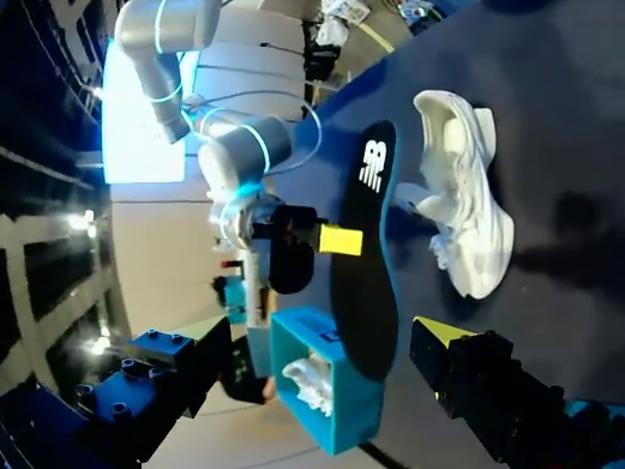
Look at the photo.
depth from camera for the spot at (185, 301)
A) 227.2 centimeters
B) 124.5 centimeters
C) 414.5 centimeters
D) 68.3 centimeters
A) 227.2 centimeters
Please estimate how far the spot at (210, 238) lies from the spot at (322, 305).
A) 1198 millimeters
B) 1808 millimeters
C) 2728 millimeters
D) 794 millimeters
B) 1808 millimeters
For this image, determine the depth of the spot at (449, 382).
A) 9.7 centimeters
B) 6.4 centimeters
B) 6.4 centimeters
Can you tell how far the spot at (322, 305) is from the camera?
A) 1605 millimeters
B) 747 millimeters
B) 747 millimeters
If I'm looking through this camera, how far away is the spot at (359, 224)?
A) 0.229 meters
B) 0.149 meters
A) 0.229 meters
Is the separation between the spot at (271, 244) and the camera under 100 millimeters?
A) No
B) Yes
A) No
